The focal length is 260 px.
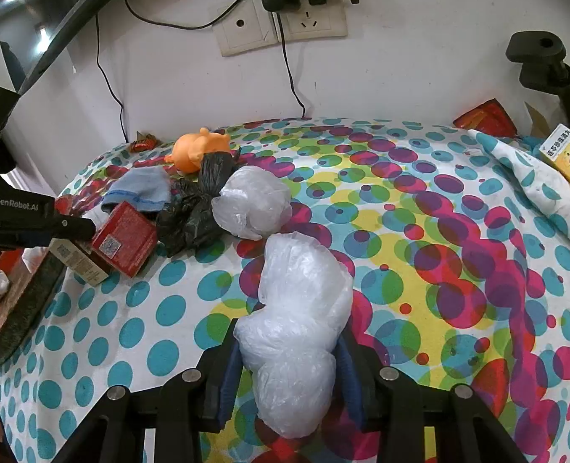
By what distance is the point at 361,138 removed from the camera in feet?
0.870

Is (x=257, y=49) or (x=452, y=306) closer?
(x=452, y=306)

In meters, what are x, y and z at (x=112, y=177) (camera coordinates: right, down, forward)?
(-0.302, -0.103, 0.377)

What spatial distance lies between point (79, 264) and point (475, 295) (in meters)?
0.291

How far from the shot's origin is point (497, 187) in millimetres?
161

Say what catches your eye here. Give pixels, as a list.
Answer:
- clear plastic bag (299, 323)
- red tray (14, 311)

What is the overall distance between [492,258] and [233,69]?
36.7cm

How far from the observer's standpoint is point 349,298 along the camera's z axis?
0.100 metres

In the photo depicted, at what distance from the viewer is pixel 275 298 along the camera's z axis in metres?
0.101

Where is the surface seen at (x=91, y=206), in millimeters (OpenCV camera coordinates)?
(-305, -50, 326)

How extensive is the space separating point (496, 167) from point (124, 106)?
23.15 inches

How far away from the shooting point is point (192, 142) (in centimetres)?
26.0

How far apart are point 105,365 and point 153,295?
2.59 inches

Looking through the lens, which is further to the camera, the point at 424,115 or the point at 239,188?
the point at 424,115

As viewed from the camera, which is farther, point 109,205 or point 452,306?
point 109,205

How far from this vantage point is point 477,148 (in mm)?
220

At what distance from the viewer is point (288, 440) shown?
0.087 m

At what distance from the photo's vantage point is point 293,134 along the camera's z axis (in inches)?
12.00
